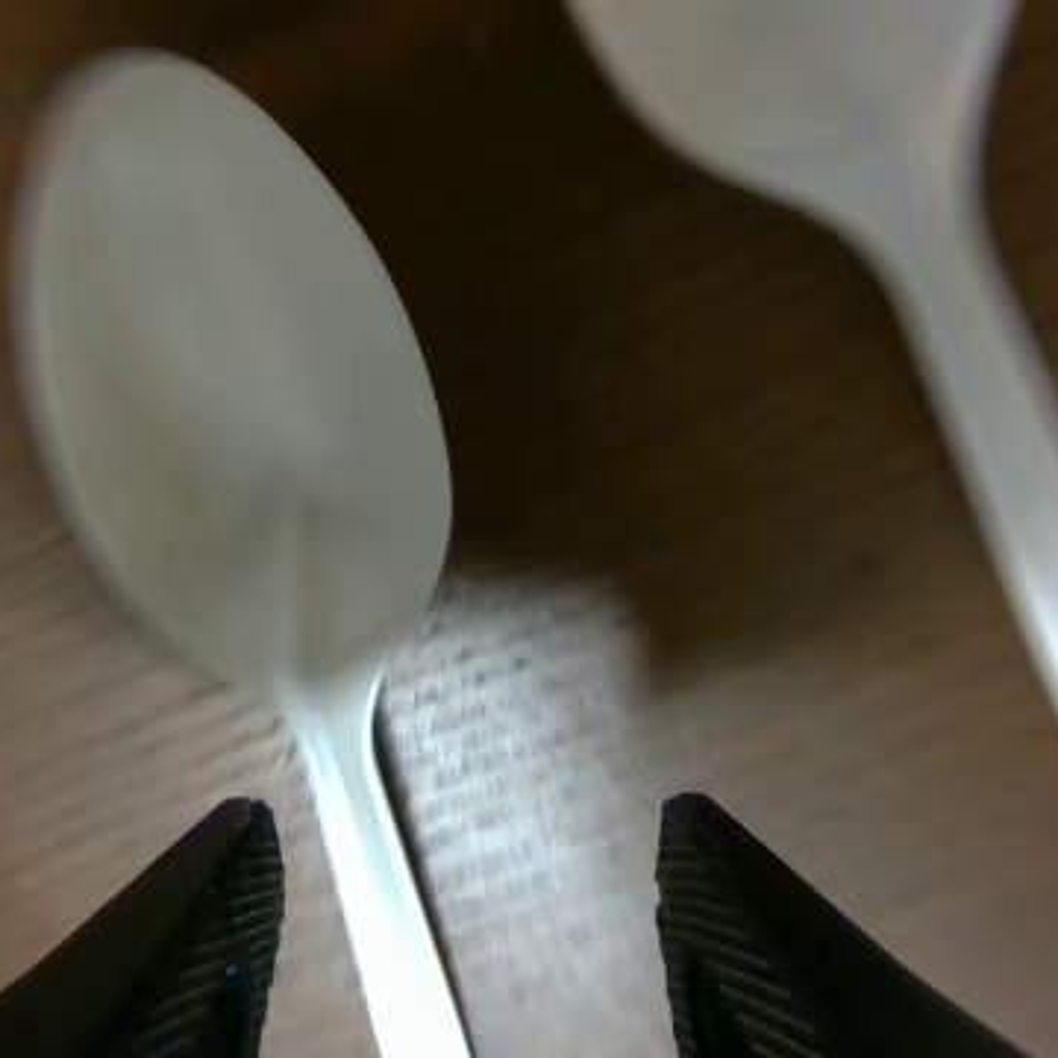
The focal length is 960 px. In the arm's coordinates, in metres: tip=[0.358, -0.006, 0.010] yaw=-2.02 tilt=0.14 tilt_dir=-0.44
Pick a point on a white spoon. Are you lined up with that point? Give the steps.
White spoon: at (230, 398)
Going straight down, the gripper lands at: (453, 761)
Gap right in the image ~ -0.023 m
Gap up in the image ~ 0.045 m
Image right, in the arm's axes = (cos(yaw), sin(yaw)) = (cos(-2.02), sin(-2.02)) = (-0.434, -0.901)
Image up, in the arm's axes = (-sin(yaw), cos(yaw)) = (0.901, -0.434)
Move = gap right * image right + gap up * image up = -0.023 * (-0.434, -0.901) + 0.045 * (0.901, -0.434) = (0.051, 0.001) m
Target = tip + move = (0.358, -0.006) + (0.051, 0.001) = (0.409, -0.005) m
Distance to move = sqrt(0.051**2 + 0.001**2) = 0.051 m
Lined up (within 0.02 m)? 0.051 >= 0.02, so no
